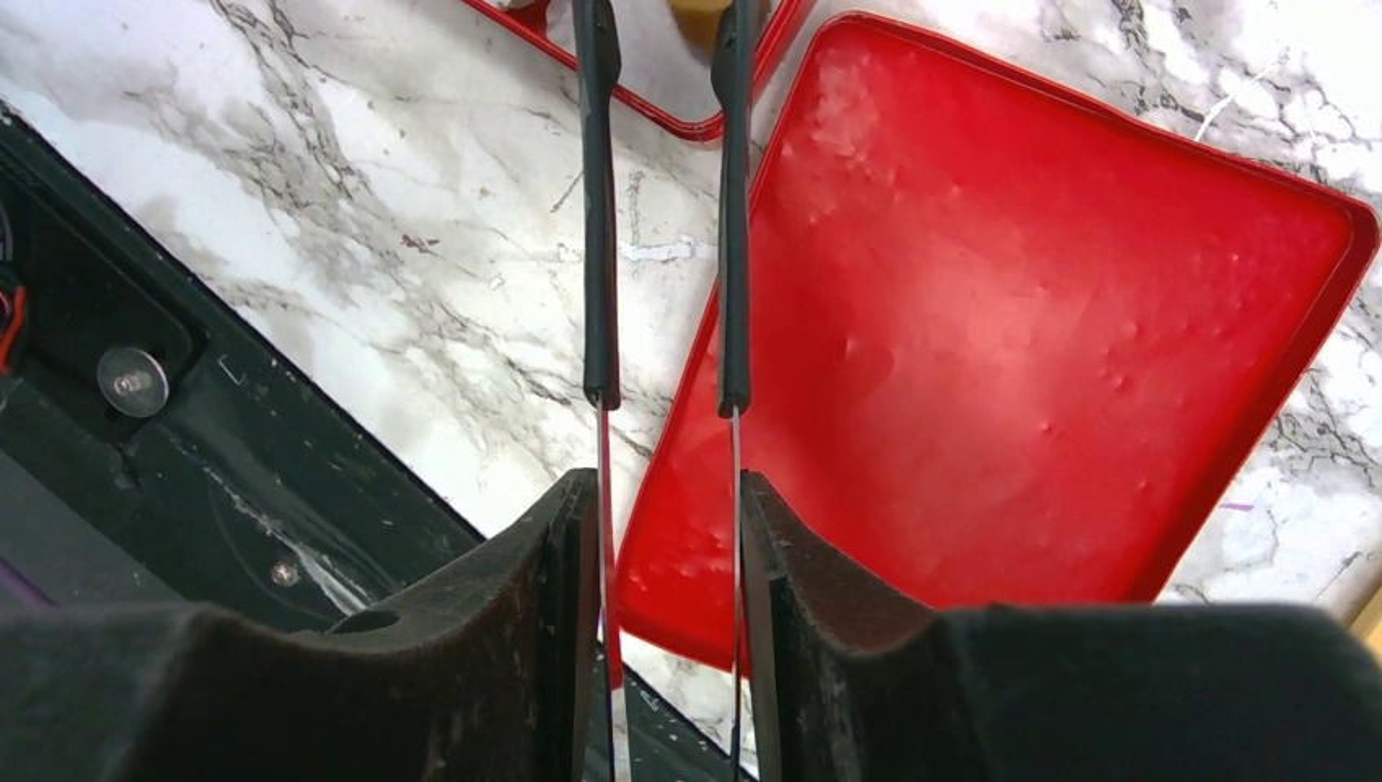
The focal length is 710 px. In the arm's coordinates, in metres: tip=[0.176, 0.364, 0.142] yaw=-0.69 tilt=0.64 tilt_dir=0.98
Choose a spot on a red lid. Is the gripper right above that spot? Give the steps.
Red lid: pixel (1053, 285)
Going straight down, the gripper lands at: (708, 369)
Offset right in the picture ≈ 0.124 m
Offset up in the picture ≈ 0.031 m
Picture right, in the arm's axes = (cos(yaw), sin(yaw)) = (cos(-0.69), sin(-0.69)) = (0.771, -0.637)
Picture up, in the arm's axes = (-sin(yaw), cos(yaw)) = (0.637, 0.771)
Move = offset right × picture right + offset up × picture up = 0.124 × (0.771, -0.637) + 0.031 × (0.637, 0.771) = (0.115, -0.055) m
Goal = tip + move = (0.176, 0.364) + (0.115, -0.055) = (0.291, 0.309) m
Distance to move = √(0.115² + (-0.055)²) = 0.127 m
Lined up (within 0.02 m)? 0.127 ≥ 0.02, so no
